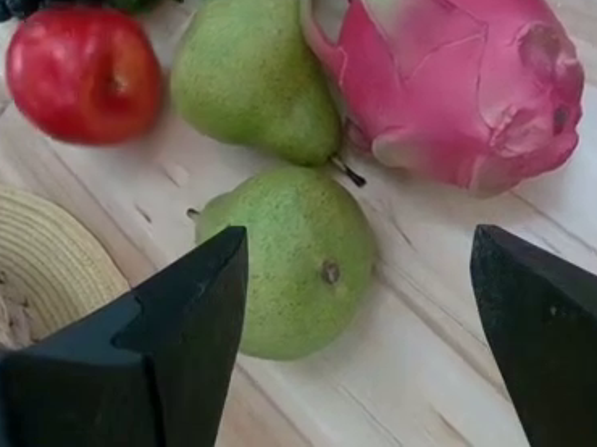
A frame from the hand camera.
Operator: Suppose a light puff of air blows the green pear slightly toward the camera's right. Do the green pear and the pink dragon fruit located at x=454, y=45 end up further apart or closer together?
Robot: Closer together
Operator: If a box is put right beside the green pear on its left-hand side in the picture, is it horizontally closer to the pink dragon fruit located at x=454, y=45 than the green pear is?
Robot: No
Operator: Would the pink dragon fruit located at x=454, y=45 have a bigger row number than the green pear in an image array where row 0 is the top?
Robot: No
